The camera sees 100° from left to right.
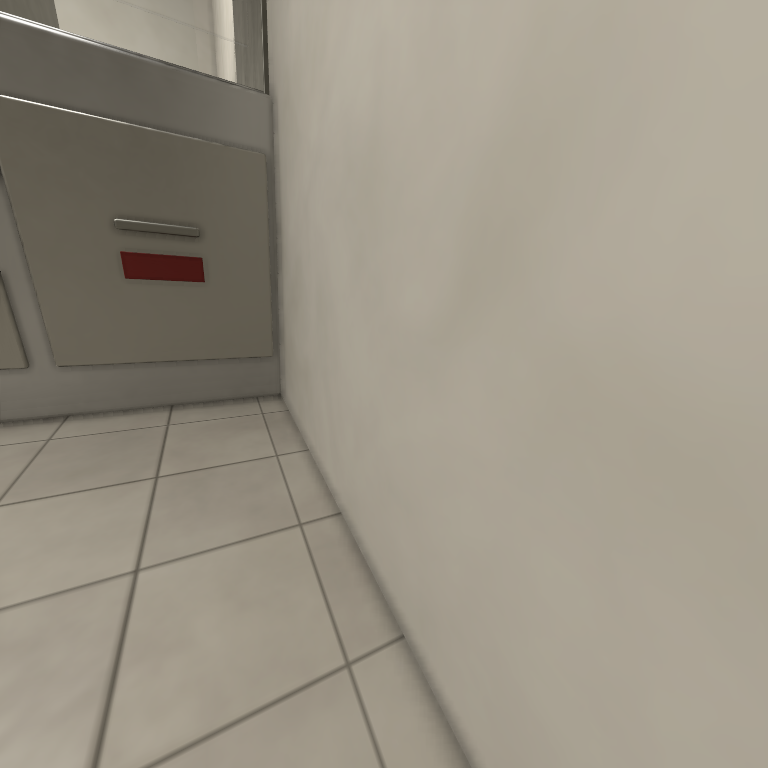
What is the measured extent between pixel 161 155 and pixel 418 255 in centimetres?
102.6

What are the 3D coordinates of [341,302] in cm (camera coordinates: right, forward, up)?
(-8.6, 65.7, 16.6)

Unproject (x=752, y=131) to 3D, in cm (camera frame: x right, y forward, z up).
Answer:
(17.5, 15.3, 12.0)

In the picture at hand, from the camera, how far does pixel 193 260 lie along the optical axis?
1.071 m

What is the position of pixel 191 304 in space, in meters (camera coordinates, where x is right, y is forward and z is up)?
(-0.665, 1.116, 0.275)

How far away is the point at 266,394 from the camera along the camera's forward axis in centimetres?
136.5

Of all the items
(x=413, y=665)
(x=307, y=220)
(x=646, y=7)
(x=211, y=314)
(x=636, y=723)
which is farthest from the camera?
(x=211, y=314)

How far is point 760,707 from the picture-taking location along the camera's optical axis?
16.8 centimetres

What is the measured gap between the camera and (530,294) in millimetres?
267

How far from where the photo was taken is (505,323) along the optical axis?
0.960ft

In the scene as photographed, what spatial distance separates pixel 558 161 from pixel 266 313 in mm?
1160

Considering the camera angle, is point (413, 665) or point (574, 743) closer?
point (574, 743)

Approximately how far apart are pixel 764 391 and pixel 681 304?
0.057 m

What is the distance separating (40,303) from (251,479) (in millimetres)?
819

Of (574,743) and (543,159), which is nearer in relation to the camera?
(543,159)

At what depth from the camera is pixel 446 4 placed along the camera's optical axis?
32.3cm

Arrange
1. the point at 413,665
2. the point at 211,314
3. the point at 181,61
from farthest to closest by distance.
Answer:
the point at 181,61
the point at 211,314
the point at 413,665

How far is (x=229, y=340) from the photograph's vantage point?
3.971 ft

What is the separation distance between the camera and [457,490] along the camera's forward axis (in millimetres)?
376

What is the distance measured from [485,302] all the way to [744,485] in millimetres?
214

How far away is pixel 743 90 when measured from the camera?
0.155m

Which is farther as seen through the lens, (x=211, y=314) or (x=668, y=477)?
(x=211, y=314)

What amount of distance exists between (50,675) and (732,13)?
2.975 feet
